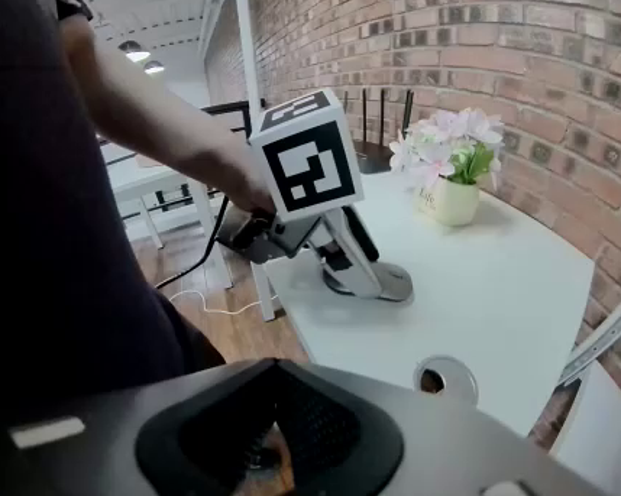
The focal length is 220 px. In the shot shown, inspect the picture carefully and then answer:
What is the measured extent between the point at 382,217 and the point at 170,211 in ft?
7.19

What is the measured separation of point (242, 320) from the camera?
1.07 metres

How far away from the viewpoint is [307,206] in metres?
0.15

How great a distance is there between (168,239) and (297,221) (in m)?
1.97

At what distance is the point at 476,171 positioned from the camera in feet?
1.07

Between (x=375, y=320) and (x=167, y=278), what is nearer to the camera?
(x=375, y=320)

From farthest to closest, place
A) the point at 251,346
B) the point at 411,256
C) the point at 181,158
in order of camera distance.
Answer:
the point at 251,346, the point at 411,256, the point at 181,158

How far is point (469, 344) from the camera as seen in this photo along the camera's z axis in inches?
7.68

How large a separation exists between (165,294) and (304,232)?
55.16 inches

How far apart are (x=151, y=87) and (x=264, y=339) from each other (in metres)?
1.04

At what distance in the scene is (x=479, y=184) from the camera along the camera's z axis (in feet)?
1.14

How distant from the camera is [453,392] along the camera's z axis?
0.519ft

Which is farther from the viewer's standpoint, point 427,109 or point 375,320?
point 427,109

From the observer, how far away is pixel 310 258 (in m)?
0.31

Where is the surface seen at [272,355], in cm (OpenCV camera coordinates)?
(-16.3, 49.2, 92.7)

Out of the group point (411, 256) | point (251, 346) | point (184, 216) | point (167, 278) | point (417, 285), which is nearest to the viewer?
point (417, 285)

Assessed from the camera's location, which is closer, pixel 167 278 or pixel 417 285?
pixel 417 285

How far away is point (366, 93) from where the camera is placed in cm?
75.2

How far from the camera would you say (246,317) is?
42.83 inches

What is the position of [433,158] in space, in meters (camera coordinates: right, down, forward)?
(0.186, -0.133, 0.300)

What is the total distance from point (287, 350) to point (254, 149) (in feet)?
3.22

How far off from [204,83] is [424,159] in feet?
17.92

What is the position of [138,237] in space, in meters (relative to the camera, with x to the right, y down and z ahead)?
(-1.650, -0.107, 1.723)
